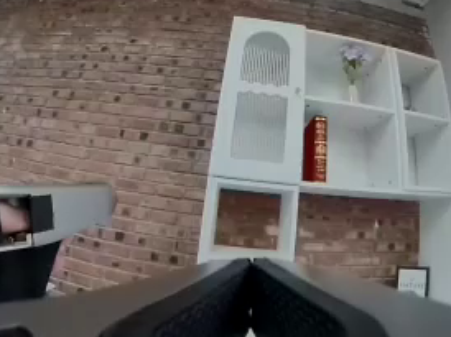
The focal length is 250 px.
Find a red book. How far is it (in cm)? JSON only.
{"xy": [318, 148], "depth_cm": 90.5}
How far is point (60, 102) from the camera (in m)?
1.149
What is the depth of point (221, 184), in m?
0.810
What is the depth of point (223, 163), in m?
0.787
